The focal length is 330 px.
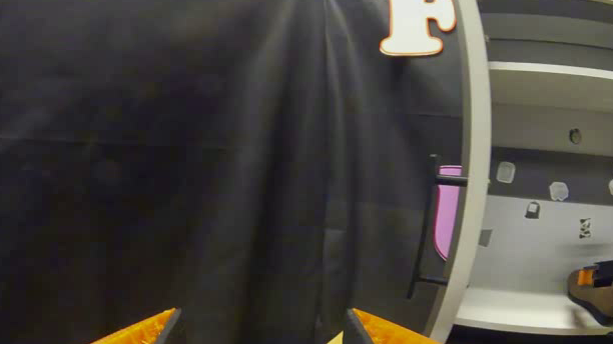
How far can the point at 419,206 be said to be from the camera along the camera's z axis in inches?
32.60

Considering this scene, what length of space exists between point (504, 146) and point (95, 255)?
0.797 m

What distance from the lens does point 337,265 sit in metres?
0.891

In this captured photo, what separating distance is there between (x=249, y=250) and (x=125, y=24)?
1.714 ft

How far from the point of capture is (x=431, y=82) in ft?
2.585

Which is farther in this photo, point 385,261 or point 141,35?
point 385,261

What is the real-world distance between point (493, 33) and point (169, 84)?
666 millimetres

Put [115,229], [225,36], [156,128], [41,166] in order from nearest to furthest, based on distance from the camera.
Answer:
[41,166] < [115,229] < [156,128] < [225,36]

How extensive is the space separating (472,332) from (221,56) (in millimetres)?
860

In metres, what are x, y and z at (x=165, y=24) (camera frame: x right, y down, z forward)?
(-0.207, -0.260, 0.405)

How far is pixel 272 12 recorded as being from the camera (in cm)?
65.5

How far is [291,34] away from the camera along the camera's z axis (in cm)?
73.4

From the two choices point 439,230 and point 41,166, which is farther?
point 439,230

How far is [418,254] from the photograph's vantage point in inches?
10.83

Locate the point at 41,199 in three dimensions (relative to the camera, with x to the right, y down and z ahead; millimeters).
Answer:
(-300, 36, 271)

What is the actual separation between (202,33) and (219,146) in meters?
0.230

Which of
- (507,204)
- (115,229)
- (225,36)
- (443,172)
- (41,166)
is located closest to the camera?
(41,166)

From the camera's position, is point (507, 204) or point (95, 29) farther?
point (507, 204)

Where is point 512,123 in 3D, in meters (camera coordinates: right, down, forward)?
(0.467, -0.122, 0.604)

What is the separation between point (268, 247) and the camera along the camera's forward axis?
2.260ft

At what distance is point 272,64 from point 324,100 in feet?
0.837

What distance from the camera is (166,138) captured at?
1.435ft

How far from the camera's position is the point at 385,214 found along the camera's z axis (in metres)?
0.875
